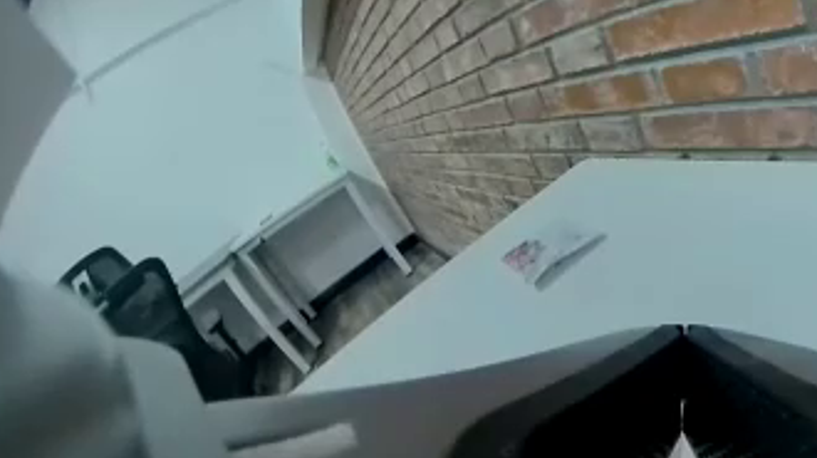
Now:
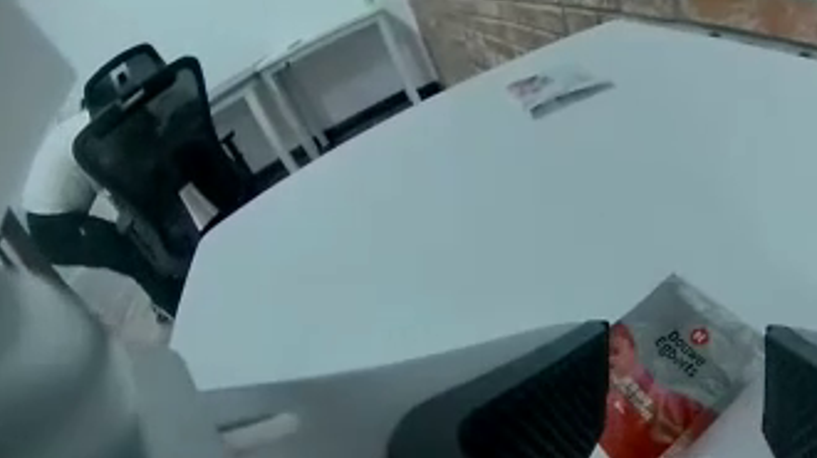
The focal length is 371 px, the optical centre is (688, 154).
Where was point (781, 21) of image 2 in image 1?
[743, 133]
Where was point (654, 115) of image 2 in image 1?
[655, 262]
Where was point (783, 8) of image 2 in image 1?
[743, 122]
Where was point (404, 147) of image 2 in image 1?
[419, 342]
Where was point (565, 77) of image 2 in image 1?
[557, 238]
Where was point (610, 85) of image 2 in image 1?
[603, 237]
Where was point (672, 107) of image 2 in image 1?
[669, 250]
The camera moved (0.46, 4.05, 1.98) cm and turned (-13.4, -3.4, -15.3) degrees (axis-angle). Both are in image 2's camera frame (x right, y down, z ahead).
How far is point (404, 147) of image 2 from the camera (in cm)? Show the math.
Match in image 1: (419, 342)
Lens distortion: too large to triangulate
Depth by eye ≈ 28.8 cm
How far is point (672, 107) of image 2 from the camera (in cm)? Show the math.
Match in image 1: (669, 250)
Lens distortion: small
With the camera's turn undone = (669, 250) rotated by (13.4, 3.4, 15.3) degrees = (679, 157)
Parallax in y = 157 - 107 = 50 px
Pixels from centre = 157 - 154 = 3 px
Depth = (focal length × move down - pixels from centre × move ahead) / parallax = (371 × 4.05 - 3 × 1.98) / 50 = (1502.55 - 5.94) / 50 = 1496.61 / 50 = 29.9 cm
